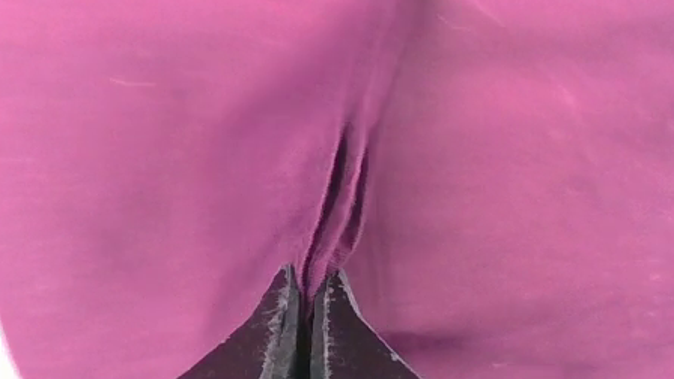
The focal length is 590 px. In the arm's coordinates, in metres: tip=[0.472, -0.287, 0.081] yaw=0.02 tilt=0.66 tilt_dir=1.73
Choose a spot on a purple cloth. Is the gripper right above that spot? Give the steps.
Purple cloth: at (169, 20)
Going straight down, the gripper lands at: (332, 232)
Error right in the picture ≈ -0.050 m
Error up in the picture ≈ 0.065 m
Picture right, in the arm's axes = (cos(yaw), sin(yaw)) = (cos(0.02), sin(0.02)) = (1.000, 0.020)
Picture up, in the arm's axes = (-sin(yaw), cos(yaw)) = (-0.020, 1.000)
Move = error right × picture right + error up × picture up = -0.050 × (1.000, 0.020) + 0.065 × (-0.020, 1.000) = (-0.051, 0.064) m
Goal = tip + move = (0.472, -0.287) + (-0.051, 0.064) = (0.421, -0.223) m
Length of the move = √((-0.051)² + 0.064²) = 0.082 m
Lined up (within 0.02 m)? 0.082 ≥ 0.02, so no
